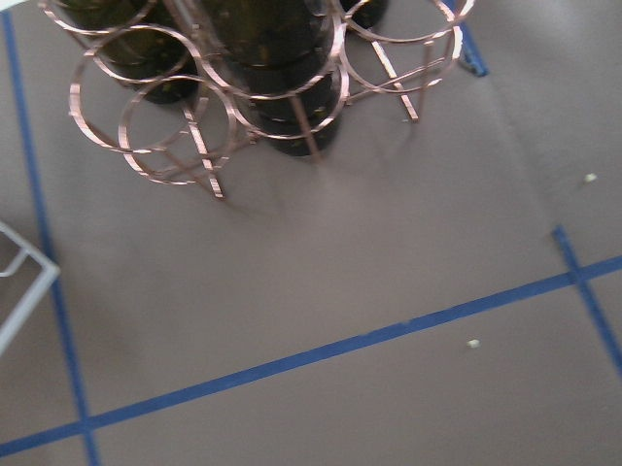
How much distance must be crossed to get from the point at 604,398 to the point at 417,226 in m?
0.177

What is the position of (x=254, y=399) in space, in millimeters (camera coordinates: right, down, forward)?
(-44, 125, 344)

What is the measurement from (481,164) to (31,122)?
401mm

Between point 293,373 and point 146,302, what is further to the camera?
point 146,302

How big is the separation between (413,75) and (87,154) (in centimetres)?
29.3

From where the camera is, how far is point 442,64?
1.254 feet

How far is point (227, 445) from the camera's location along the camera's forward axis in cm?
34.0

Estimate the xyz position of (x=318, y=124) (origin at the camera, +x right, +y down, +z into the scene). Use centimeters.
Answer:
(0.5, -8.4, 34.1)

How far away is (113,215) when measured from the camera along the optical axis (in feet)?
1.275

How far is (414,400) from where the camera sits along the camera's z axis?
331 mm

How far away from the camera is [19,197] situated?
0.402 metres

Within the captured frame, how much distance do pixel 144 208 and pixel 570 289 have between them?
34.4cm

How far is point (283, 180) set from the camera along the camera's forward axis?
1.237ft

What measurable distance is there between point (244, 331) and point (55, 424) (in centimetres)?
16.8

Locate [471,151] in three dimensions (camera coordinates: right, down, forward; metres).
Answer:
(0.129, -0.067, 0.363)

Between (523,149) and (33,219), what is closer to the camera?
(523,149)

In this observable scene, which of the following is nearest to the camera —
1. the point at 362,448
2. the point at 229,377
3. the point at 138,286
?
the point at 362,448

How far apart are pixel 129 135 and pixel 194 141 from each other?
0.203ft

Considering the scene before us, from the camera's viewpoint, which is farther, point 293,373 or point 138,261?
point 138,261

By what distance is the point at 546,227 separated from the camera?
13.57 inches

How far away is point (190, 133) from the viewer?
1.297ft

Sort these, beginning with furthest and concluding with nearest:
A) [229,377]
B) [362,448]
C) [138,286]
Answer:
[138,286] > [229,377] > [362,448]

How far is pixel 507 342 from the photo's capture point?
331 millimetres
